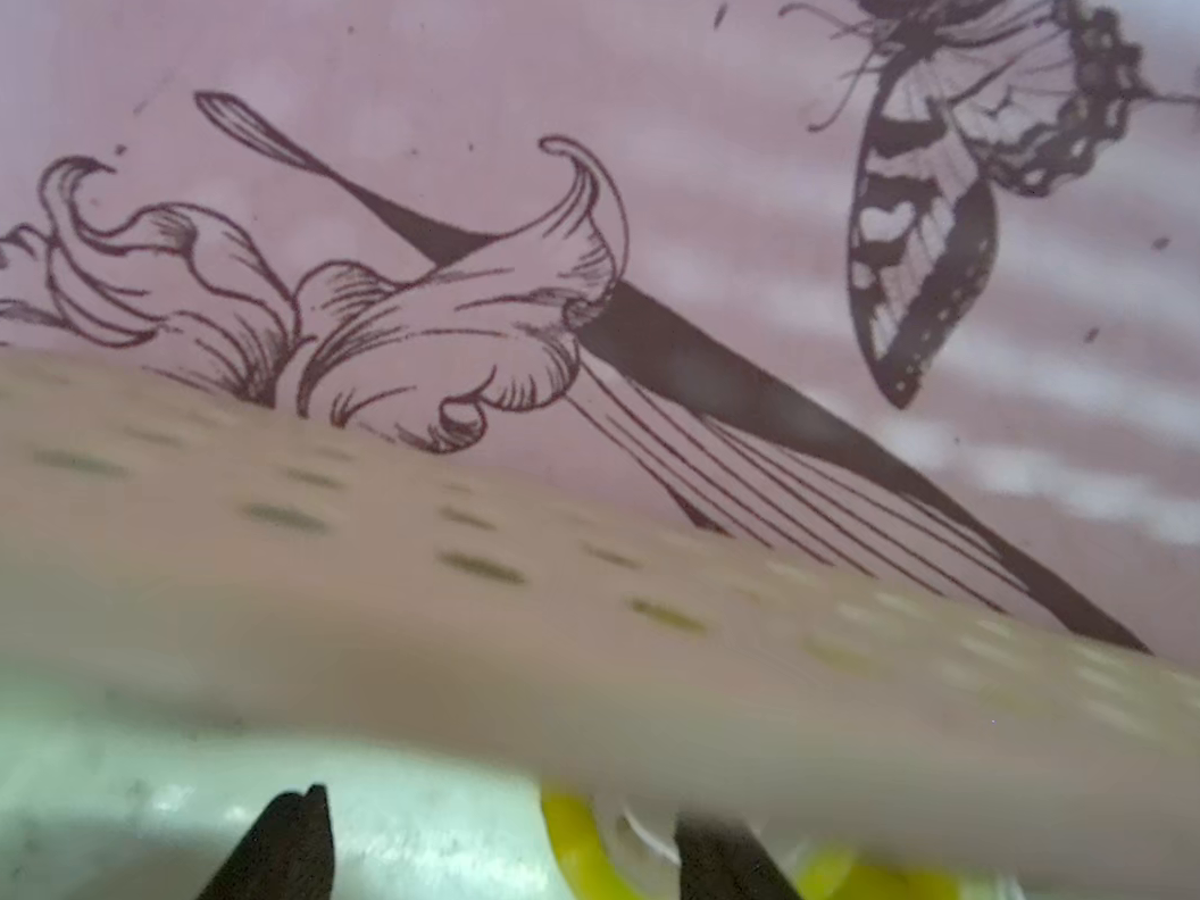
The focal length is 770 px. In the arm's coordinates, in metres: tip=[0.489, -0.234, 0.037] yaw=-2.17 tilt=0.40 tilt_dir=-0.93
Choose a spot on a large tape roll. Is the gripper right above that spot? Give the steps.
Large tape roll: at (614, 843)
Where the gripper would land: (492, 757)
Offset right in the picture: about 0.015 m
Offset up in the picture: about -0.008 m
Picture right, in the arm's axes = (cos(yaw), sin(yaw)) = (cos(-2.17), sin(-2.17)) = (-0.564, -0.826)
Picture up, in the arm's axes = (-sin(yaw), cos(yaw)) = (0.826, -0.564)
Move = offset right * picture right + offset up * picture up = 0.015 * (-0.564, -0.826) + (-0.008) * (0.826, -0.564) = (-0.015, -0.008) m
Target = tip + move = (0.489, -0.234) + (-0.015, -0.008) = (0.474, -0.242) m
Length of the move = sqrt((-0.015)^2 + (-0.008)^2) = 0.017 m
Lined up (within 0.02 m)? 0.017 < 0.02, so yes
